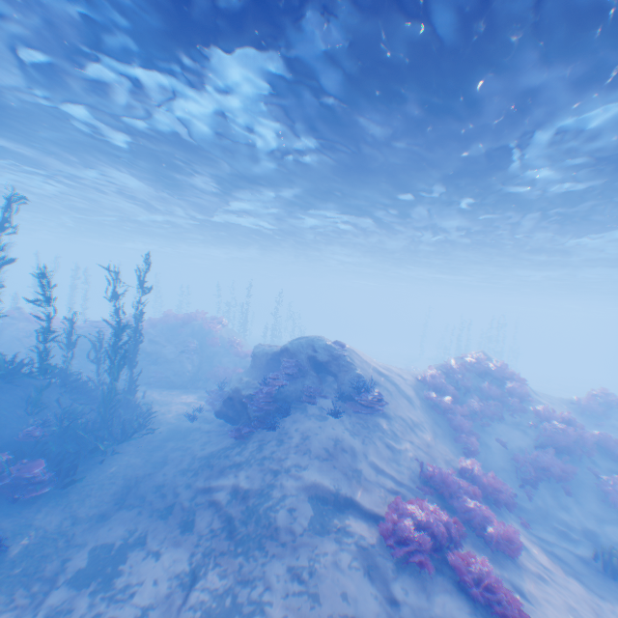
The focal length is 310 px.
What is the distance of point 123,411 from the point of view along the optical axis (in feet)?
43.5

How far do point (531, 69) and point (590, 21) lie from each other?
137cm

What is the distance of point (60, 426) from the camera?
11250 millimetres

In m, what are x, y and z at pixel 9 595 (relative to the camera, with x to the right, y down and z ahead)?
(-6.45, 6.16, 6.65)

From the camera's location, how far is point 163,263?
7738cm

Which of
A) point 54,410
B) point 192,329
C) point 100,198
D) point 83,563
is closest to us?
point 83,563

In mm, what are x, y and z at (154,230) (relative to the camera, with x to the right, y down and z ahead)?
(-17695, -9041, 35500)

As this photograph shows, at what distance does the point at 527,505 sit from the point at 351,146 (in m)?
15.4

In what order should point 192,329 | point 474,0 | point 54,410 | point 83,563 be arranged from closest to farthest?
1. point 474,0
2. point 83,563
3. point 54,410
4. point 192,329

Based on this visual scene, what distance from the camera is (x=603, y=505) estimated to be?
11266mm

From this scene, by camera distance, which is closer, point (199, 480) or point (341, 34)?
point (341, 34)

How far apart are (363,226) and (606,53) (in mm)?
16742

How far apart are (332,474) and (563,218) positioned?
61.6 ft

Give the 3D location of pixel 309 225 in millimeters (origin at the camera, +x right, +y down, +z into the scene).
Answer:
(40, -6842, 25312)

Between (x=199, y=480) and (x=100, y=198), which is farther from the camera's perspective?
(x=100, y=198)

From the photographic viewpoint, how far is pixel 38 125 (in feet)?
45.7

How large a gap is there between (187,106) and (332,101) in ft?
17.5

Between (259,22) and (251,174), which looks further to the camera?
(251,174)

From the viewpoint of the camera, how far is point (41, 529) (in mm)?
8078

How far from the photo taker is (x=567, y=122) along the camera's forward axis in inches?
378

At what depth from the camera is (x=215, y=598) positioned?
21.3 ft

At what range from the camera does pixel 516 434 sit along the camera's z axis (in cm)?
1381

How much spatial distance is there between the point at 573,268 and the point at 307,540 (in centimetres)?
3464
